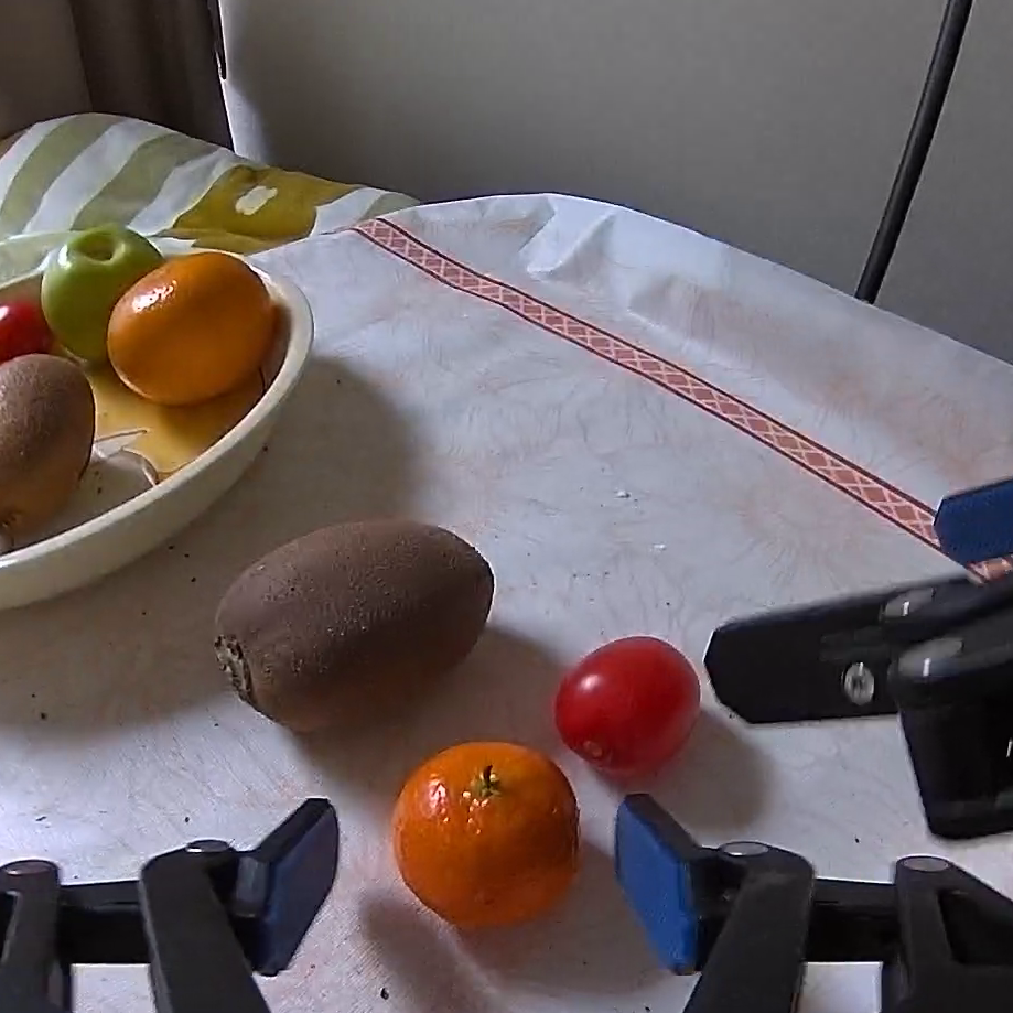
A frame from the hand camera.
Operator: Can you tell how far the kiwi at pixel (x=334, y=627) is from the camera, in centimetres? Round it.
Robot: Looks like 17cm.
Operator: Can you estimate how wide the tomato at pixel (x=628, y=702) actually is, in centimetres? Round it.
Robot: Close to 3cm.
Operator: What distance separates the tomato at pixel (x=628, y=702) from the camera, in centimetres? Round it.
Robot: 17cm or so.
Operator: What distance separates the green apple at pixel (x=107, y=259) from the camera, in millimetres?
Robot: I'd estimate 269mm.
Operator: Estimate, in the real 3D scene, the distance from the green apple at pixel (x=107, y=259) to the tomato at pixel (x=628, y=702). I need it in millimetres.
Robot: roughly 253mm
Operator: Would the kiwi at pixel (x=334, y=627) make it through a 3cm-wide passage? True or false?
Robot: false
